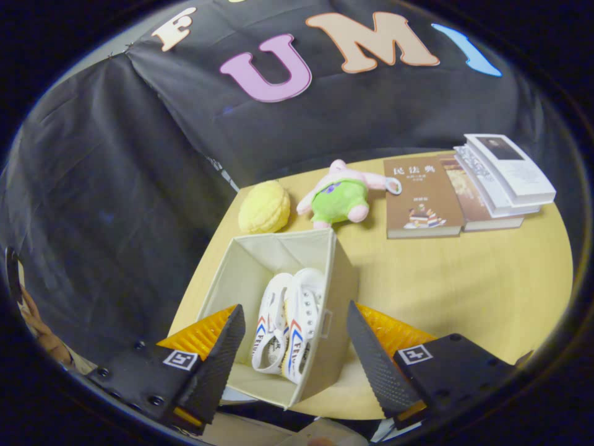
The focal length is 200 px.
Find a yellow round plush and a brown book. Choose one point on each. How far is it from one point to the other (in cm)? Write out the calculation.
Yellow round plush: pixel (263, 208), depth: about 53.0 cm
Brown book: pixel (422, 199), depth: about 39.8 cm
Difference in the image plane: about 37.5 cm
Depth difference = 53.0 - 39.8 = 13.2 cm
Total distance = sqrt(difference in the image plane^2 + depth difference^2) = sqrt(37.5^2 + 13.2^2) = 39.8 cm
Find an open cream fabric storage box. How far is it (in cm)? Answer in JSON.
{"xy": [243, 272], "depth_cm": 36.8}
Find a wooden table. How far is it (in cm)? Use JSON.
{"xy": [452, 291], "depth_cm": 27.7}
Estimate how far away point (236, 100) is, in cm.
61.1
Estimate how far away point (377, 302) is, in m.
0.34
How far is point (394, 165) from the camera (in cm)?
51.8
